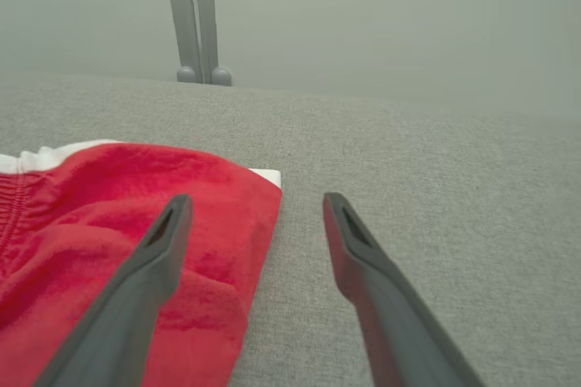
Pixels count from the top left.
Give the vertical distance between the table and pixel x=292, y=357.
0.0cm
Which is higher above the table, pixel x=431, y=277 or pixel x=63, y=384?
pixel x=63, y=384
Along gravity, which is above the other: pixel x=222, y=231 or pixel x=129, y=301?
pixel x=129, y=301
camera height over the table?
16.2cm
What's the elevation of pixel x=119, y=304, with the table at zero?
9.4cm
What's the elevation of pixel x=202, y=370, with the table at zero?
2.2cm
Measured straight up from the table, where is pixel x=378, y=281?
9.4cm
